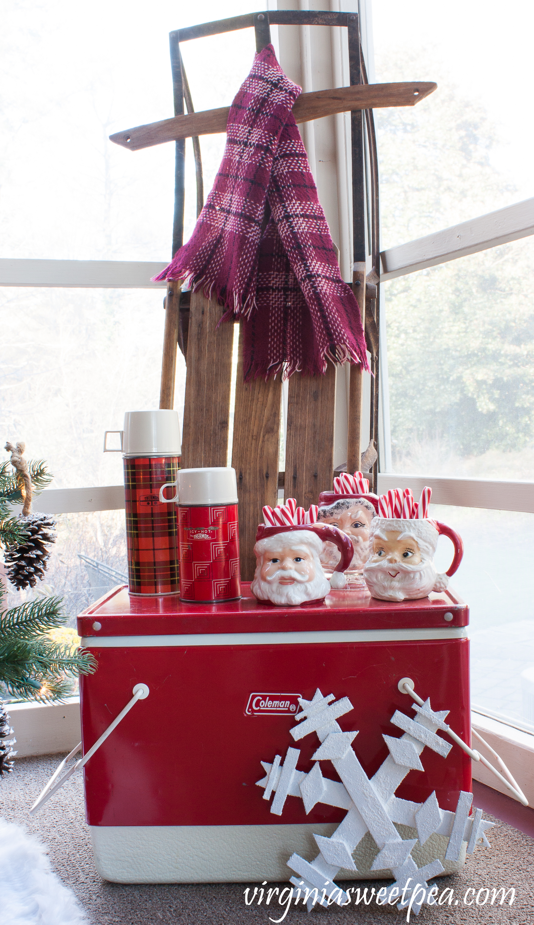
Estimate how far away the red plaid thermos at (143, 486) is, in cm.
93.9
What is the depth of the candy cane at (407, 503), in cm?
85.7
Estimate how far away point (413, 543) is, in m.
0.833
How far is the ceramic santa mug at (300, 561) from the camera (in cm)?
84.8
